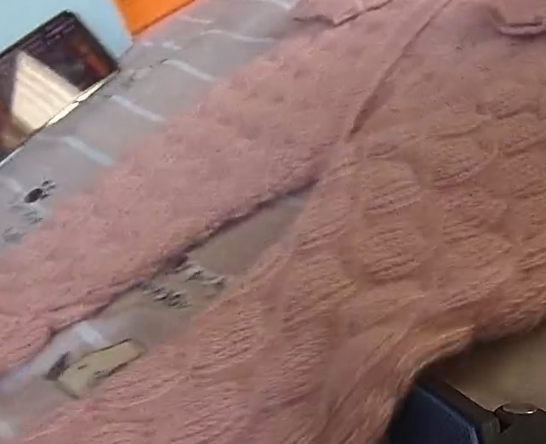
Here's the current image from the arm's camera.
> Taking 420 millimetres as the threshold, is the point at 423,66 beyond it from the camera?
nope
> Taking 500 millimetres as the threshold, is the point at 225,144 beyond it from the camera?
nope
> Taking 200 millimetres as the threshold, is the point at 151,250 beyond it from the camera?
yep
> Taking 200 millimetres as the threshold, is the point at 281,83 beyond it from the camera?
yep
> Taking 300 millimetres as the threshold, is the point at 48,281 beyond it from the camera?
nope
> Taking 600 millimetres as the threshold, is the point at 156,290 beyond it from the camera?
nope
